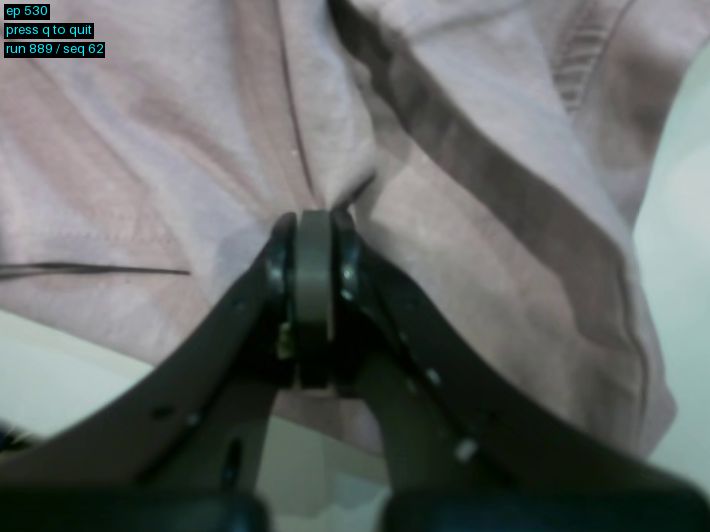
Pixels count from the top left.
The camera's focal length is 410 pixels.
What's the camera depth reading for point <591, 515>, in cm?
The camera is 3.7 centimeters from point <591, 515>.
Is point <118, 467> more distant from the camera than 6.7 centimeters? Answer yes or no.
no
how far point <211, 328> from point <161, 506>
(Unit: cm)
Straight line: 4.2 centimeters.
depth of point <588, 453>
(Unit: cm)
5.2 centimeters, roughly.
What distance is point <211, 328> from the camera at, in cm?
7.5 centimeters from the camera.
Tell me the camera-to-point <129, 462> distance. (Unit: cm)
Estimated at 4.8 centimeters.
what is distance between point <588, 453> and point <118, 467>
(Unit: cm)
Just about 5.7 centimeters.
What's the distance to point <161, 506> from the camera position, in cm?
Maybe 3.6 centimeters.
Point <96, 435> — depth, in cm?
I'd say 5.2 centimeters.
